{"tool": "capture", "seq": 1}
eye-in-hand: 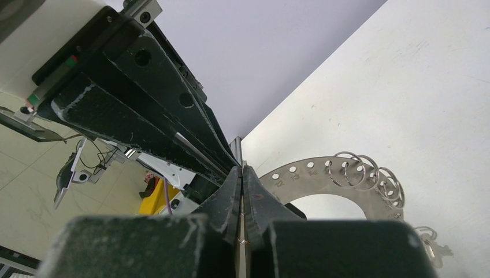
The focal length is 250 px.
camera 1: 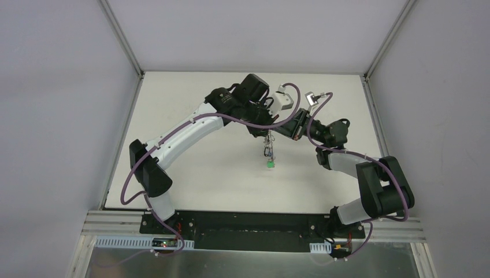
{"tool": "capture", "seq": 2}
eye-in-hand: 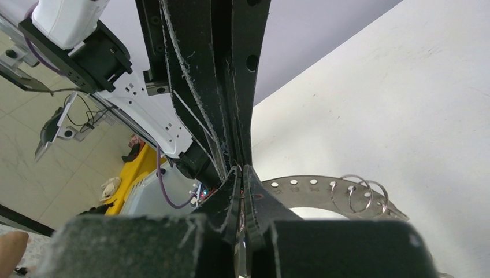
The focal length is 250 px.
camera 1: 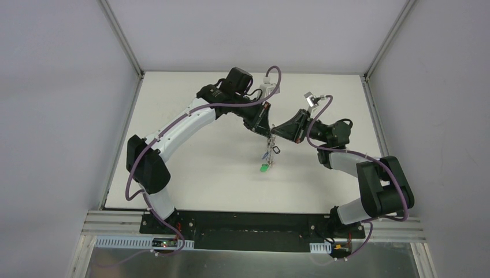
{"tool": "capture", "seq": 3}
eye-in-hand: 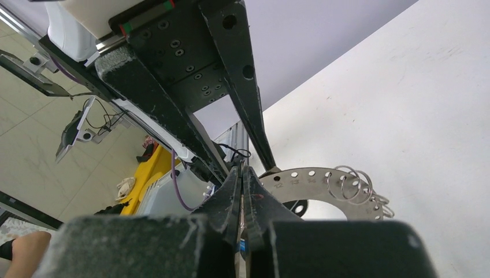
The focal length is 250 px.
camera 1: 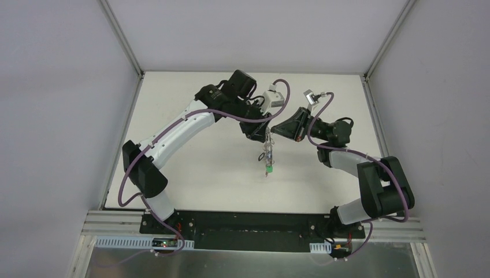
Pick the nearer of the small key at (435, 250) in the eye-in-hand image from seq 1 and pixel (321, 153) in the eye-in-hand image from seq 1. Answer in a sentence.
The closer one is the small key at (435, 250) in the eye-in-hand image from seq 1.
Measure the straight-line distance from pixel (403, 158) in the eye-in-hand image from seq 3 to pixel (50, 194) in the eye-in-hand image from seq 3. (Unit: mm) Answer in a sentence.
I'd say 2894 millimeters.
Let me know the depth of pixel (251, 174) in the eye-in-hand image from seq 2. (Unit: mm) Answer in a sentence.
That's 127 millimeters.
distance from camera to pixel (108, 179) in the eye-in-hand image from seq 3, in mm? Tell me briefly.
Somewhere near 2877 millimeters.
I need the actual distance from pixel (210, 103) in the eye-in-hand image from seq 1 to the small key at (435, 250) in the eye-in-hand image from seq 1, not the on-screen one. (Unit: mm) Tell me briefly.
Roughly 684 millimeters in a straight line.
